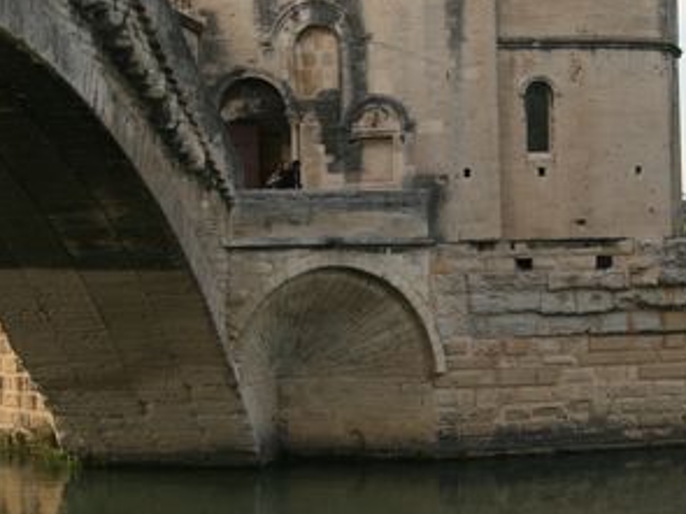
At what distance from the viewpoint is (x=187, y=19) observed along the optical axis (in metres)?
26.7

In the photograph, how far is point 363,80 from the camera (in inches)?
1067

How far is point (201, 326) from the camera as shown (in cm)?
2423

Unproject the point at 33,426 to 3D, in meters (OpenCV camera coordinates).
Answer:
(-5.25, 2.88, 27.50)

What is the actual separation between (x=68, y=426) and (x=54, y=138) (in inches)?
270

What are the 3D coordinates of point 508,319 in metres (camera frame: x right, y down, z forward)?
(2.63, 1.00, 25.73)

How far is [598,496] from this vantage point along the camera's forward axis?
923 inches

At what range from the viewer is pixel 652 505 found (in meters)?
23.0

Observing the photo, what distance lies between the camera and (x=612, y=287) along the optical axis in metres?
26.0

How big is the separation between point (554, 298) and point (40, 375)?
8282 millimetres

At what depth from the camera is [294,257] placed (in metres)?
24.9

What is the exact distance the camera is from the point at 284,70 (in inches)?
1078

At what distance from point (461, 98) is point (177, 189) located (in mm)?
5984

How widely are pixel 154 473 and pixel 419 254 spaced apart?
5564 mm

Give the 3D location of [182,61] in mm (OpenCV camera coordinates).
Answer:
(-2219, -2704, 22384)

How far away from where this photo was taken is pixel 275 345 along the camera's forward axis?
85.4ft

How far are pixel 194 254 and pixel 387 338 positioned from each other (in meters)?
3.85

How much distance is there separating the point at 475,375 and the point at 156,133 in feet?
22.4
